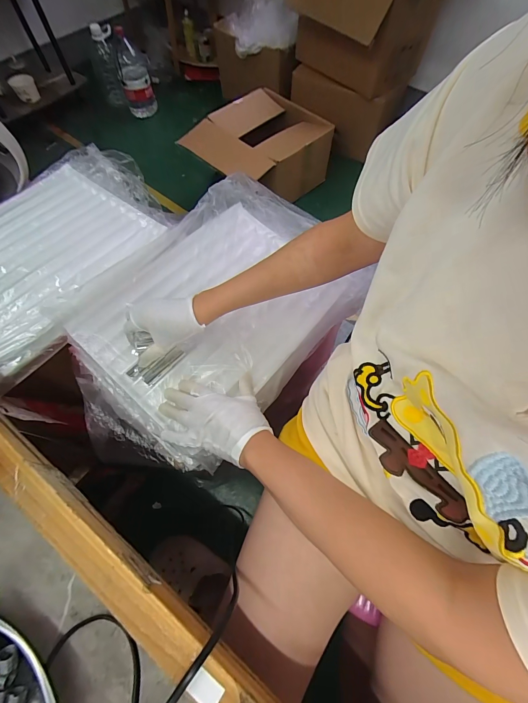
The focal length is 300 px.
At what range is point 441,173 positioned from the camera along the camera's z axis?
20.3 centimetres

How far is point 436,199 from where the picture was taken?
211 mm

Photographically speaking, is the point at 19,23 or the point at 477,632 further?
the point at 19,23

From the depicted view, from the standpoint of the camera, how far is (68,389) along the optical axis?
668 mm

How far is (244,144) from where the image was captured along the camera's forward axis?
124.2 centimetres

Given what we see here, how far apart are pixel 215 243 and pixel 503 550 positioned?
1.941 ft

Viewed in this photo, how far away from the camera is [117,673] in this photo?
23.0cm

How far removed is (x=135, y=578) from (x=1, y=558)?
0.13 m

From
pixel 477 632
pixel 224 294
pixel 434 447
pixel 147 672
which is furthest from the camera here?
pixel 224 294

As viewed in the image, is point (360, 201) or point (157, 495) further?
point (157, 495)

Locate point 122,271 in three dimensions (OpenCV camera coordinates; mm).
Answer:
(-248, -141, 535)

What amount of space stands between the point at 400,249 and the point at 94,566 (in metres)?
0.36

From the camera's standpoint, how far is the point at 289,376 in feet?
1.71

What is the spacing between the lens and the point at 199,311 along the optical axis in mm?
453

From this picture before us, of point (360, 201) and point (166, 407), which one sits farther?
point (166, 407)

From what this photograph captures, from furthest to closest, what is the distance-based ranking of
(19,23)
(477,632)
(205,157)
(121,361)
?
(19,23) > (205,157) > (121,361) > (477,632)

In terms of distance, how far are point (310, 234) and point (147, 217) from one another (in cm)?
34.7

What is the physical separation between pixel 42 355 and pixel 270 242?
0.45m

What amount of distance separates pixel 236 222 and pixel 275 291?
25.5 cm

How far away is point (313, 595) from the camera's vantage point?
33.0 centimetres

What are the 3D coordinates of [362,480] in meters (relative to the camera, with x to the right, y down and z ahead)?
(0.110, 0.145, 0.341)

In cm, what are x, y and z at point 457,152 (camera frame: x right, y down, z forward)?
(12.1, -12.4, 19.0)

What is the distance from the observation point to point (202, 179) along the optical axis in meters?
1.60
